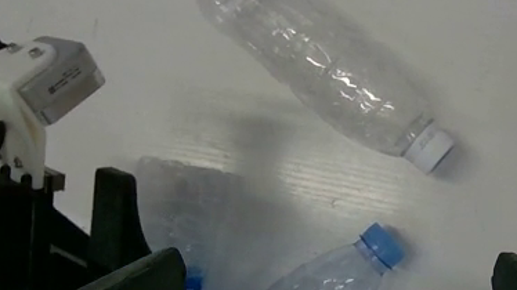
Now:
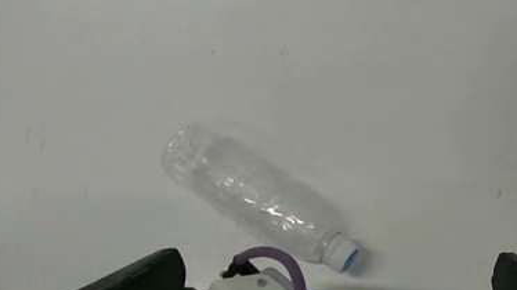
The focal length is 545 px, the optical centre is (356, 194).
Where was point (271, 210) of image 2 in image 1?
[346, 80]
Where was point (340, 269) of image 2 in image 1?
[427, 170]
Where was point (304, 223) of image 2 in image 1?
[381, 100]
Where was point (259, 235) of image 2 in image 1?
[322, 110]
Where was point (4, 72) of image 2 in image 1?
out of view
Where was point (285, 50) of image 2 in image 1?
out of view
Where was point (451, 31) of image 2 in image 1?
out of view
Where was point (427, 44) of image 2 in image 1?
out of view
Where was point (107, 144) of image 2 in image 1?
out of view
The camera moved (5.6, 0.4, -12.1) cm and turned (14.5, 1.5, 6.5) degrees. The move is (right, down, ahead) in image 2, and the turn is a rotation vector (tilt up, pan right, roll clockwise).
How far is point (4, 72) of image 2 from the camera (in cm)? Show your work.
Same point in image 1: out of view, so can't triangulate
Estimated depth ≈ 65.1 cm
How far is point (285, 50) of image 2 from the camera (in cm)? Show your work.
Same point in image 1: out of view, so can't triangulate
Estimated depth ≈ 58.7 cm
